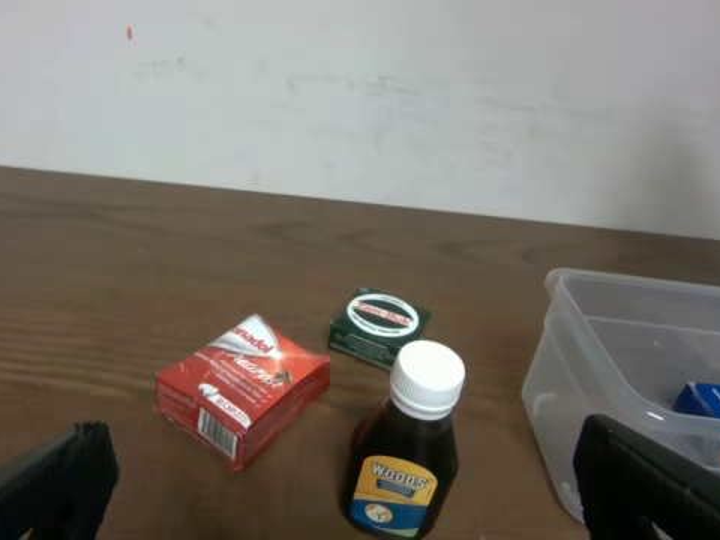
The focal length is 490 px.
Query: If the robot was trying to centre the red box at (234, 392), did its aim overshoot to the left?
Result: no
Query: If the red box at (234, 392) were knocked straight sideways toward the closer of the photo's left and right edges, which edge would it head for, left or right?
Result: left
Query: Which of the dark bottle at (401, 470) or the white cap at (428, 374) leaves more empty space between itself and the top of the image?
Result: the dark bottle
